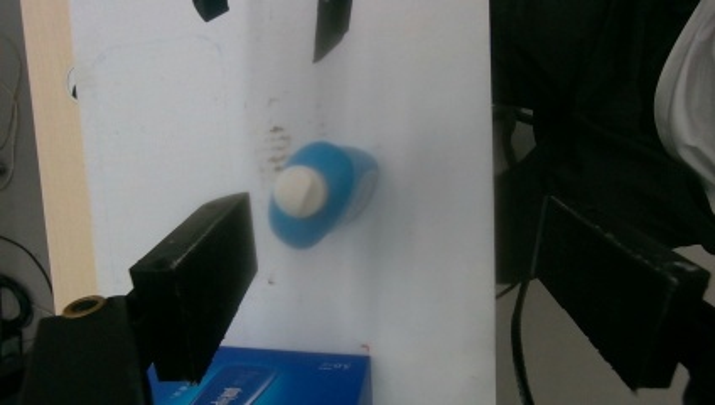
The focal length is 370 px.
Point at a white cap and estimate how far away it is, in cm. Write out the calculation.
Pixel: (301, 188)
Edge pixels: (274, 191), (326, 191)
Size in the image = 326 - 274 = 52 px
Physical size ≈ 3.3 cm
Depth = focal length × physical size / size in the image = 370 × 3.3 / 52 = 23.5 cm
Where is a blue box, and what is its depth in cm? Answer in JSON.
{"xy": [253, 375], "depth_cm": 38.8}
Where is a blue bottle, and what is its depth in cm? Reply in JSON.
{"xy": [326, 181], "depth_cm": 23.5}
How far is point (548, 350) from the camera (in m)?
1.01
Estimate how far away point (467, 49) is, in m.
0.39
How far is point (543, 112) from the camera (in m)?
0.54
